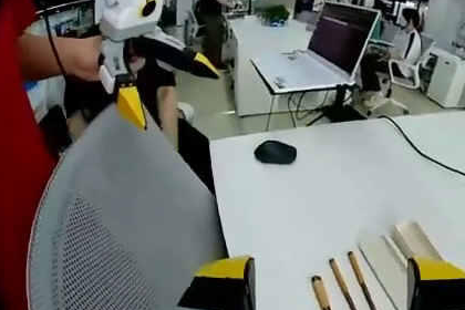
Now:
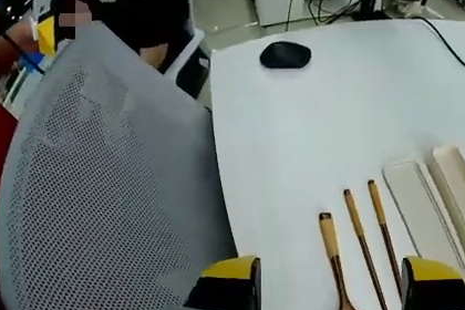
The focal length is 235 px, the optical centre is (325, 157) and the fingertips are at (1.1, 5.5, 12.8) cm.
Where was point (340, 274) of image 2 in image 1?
out of view
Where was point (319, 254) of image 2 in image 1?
[313, 308]
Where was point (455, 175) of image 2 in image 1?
[416, 243]
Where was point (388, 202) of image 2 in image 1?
[365, 267]
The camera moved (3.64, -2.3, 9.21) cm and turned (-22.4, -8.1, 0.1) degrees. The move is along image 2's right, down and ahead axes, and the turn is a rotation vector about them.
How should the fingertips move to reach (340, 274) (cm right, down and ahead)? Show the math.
Match in image 1: out of view, so can't triangulate
Estimated depth ≈ 24.4 cm
Right of the camera ≈ 1.7 cm
Down from the camera ≈ 13.4 cm
Offset = (right, down, depth) − fingertips = (1.7, 13.4, 24.4) − (1.1, 5.5, 12.8) = (0.6, 7.9, 11.6) cm
If I closed now, would that point be between the fingertips? no
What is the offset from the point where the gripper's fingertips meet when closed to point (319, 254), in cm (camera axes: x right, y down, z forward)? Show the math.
Match in image 1: (313, 308)
Lens distortion: too large to triangulate
Estimated depth ≈ 26.1 cm
Right of the camera ≈ -0.8 cm
Down from the camera ≈ 11.5 cm
Offset = (right, down, depth) − fingertips = (-0.8, 11.5, 26.1) − (1.1, 5.5, 12.8) = (-1.9, 6.0, 13.3) cm
If I closed now, would that point be between the fingertips? no
